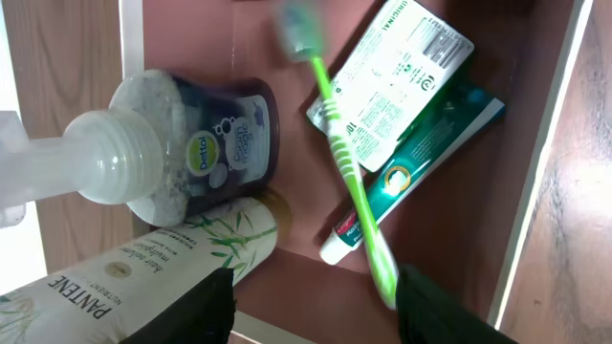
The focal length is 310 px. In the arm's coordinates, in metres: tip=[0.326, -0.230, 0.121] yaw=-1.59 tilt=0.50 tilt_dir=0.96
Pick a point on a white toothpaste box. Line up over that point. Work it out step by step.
White toothpaste box: at (411, 52)
Where the gripper would land: (379, 198)
Error right in the picture: about 0.015 m
Error up in the picture: about 0.083 m
Picture right, in the arm's axes = (cos(yaw), sin(yaw)) = (cos(-1.59), sin(-1.59)) = (-0.019, -1.000)
Picture up, in the arm's axes = (-sin(yaw), cos(yaw)) = (1.000, -0.019)
Move = error right * picture right + error up * picture up = 0.015 * (-0.019, -1.000) + 0.083 * (1.000, -0.019) = (0.083, -0.017) m
Target = tip + move = (0.326, -0.230) + (0.083, -0.017) = (0.409, -0.247) m
Distance to move = sqrt(0.083^2 + (-0.017)^2) = 0.085 m
Lined up already (within 0.02 m)? 0.085 >= 0.02, so no
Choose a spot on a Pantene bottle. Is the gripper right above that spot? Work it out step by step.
Pantene bottle: at (92, 302)
Where the gripper would land: (379, 198)
Error right in the picture: about -0.085 m
Error up in the picture: about -0.023 m
Picture right, in the arm's axes = (cos(yaw), sin(yaw)) = (cos(-1.59), sin(-1.59)) = (-0.019, -1.000)
Picture up, in the arm's axes = (-sin(yaw), cos(yaw)) = (1.000, -0.019)
Move = error right * picture right + error up * picture up = -0.085 * (-0.019, -1.000) + (-0.023) * (1.000, -0.019) = (-0.021, 0.085) m
Target = tip + move = (0.326, -0.230) + (-0.021, 0.085) = (0.305, -0.145) m
Distance to move = sqrt((-0.021)^2 + 0.085^2) = 0.088 m
Lined up (within 0.02 m)? 0.088 >= 0.02, so no
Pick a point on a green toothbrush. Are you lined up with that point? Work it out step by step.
Green toothbrush: at (300, 34)
Where the gripper would land: (379, 198)
Error right in the picture: about -0.058 m
Error up in the picture: about 0.102 m
Picture right, in the arm's axes = (cos(yaw), sin(yaw)) = (cos(-1.59), sin(-1.59)) = (-0.019, -1.000)
Picture up, in the arm's axes = (-sin(yaw), cos(yaw)) = (1.000, -0.019)
Move = error right * picture right + error up * picture up = -0.058 * (-0.019, -1.000) + 0.102 * (1.000, -0.019) = (0.103, 0.056) m
Target = tip + move = (0.326, -0.230) + (0.103, 0.056) = (0.429, -0.174) m
Distance to move = sqrt(0.103^2 + 0.056^2) = 0.117 m
Lined up (within 0.02 m)? 0.117 >= 0.02, so no
